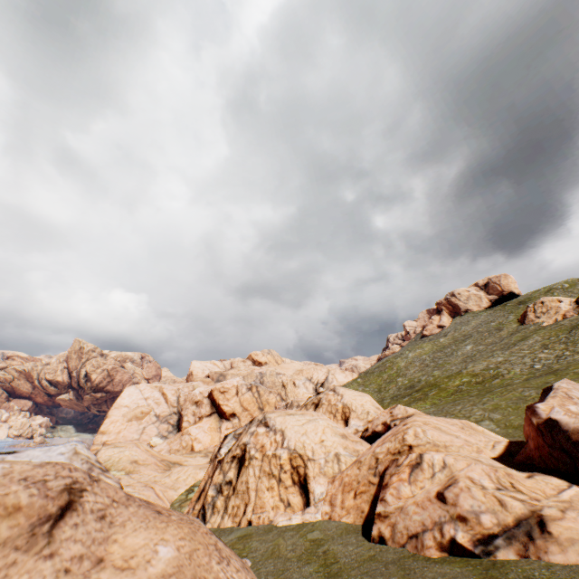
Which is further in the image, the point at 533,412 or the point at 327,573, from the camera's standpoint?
the point at 533,412

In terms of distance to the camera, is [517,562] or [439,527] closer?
[517,562]

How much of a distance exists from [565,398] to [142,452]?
38.7 metres

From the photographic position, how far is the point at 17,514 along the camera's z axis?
6.73m

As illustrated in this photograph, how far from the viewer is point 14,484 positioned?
719cm

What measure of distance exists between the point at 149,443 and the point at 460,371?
6840 centimetres

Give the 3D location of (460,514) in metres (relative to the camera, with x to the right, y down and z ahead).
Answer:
(4.78, 6.30, 8.11)

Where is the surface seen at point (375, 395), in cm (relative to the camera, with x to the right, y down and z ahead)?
(2005, 2467, 6719)

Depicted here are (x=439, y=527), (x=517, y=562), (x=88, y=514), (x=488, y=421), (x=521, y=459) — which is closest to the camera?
(x=517, y=562)

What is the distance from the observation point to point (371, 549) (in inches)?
377

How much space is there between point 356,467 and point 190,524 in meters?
8.23

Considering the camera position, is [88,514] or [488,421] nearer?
[88,514]

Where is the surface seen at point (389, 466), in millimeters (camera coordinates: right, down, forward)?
(4233, 7489, 12258)

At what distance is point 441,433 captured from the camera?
14.5 meters

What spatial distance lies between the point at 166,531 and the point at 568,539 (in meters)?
9.99

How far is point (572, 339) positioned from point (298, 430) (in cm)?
4981

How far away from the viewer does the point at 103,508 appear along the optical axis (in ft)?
26.9

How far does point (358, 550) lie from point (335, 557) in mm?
827

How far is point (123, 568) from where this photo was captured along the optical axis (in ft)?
23.0

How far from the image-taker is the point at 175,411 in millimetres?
75125

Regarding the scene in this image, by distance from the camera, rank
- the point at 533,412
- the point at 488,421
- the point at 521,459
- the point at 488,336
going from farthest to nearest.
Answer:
the point at 488,336
the point at 488,421
the point at 521,459
the point at 533,412

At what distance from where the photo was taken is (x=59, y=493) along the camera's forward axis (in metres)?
7.55

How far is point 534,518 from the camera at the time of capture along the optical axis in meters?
7.09
